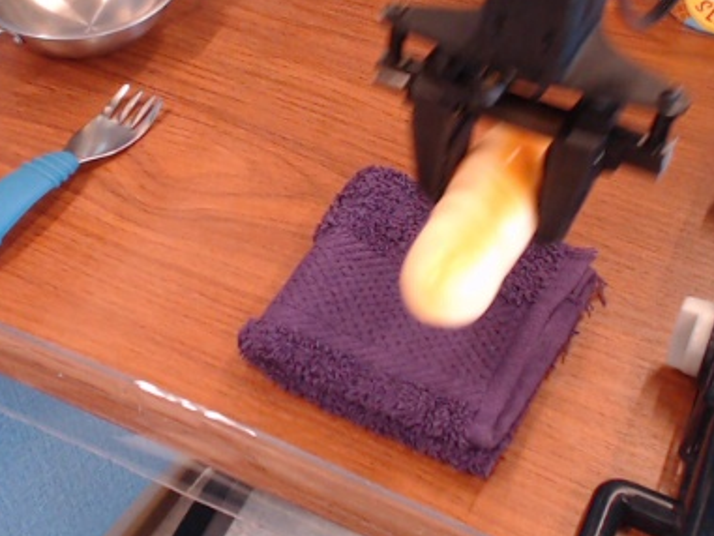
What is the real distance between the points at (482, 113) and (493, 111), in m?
0.004
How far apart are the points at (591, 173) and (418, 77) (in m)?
0.064
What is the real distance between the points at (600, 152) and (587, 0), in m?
0.047
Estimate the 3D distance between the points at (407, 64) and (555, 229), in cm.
7.4
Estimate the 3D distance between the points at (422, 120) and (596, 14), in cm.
6.6
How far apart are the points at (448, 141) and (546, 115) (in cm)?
3.8
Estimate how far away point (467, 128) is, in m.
0.406
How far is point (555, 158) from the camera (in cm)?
36.3
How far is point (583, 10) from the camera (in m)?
0.343
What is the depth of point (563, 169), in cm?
36.4
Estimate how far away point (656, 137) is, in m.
0.354
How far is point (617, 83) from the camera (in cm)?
35.1
